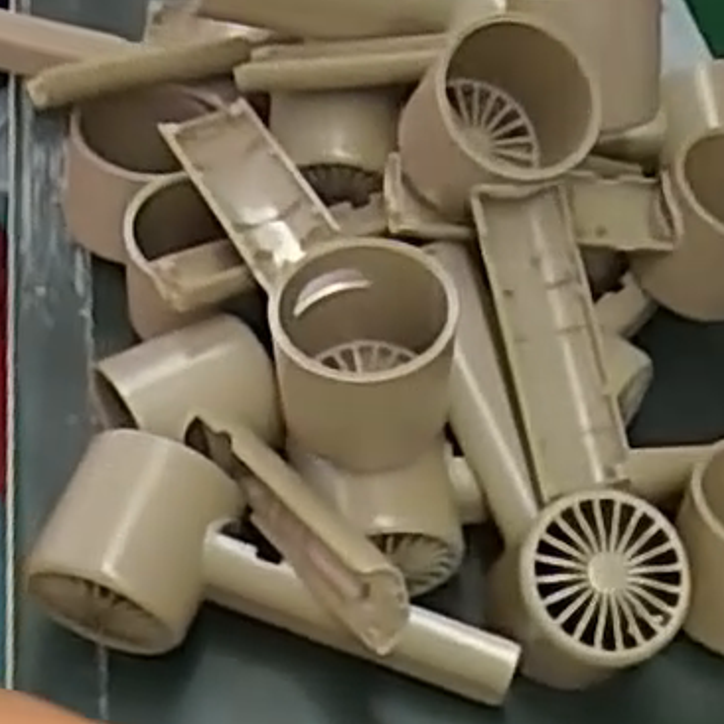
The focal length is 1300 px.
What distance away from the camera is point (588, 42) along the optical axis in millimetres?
454

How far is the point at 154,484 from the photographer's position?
427 mm

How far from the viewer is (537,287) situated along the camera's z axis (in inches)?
17.34

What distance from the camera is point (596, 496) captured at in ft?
1.361

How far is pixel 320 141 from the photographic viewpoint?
50.0 centimetres

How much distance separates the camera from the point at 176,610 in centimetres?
42.7

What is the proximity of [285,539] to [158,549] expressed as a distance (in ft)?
0.132

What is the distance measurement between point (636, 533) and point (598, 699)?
0.215 ft

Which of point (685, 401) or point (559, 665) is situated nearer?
point (559, 665)

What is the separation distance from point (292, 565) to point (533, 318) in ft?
0.375

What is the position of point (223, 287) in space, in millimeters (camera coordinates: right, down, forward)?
(-48, -26, 455)

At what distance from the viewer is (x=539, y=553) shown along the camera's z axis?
1.341 ft

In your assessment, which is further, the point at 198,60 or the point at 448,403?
the point at 198,60

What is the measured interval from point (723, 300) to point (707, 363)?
0.047 meters

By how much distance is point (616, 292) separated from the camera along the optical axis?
0.498 m

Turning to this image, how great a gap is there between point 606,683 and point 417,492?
0.304 feet

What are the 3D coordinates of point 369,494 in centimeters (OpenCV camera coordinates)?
(0.3, 4.3, 42.4)

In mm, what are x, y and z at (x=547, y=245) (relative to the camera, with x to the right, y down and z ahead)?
(63, -39, 436)

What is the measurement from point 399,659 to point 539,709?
5.0cm

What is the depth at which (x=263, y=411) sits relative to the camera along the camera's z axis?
448mm

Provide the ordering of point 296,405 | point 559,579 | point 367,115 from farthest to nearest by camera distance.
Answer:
1. point 367,115
2. point 296,405
3. point 559,579

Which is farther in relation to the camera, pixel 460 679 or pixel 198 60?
pixel 198 60

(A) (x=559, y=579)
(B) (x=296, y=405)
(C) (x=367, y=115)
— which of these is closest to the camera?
(A) (x=559, y=579)
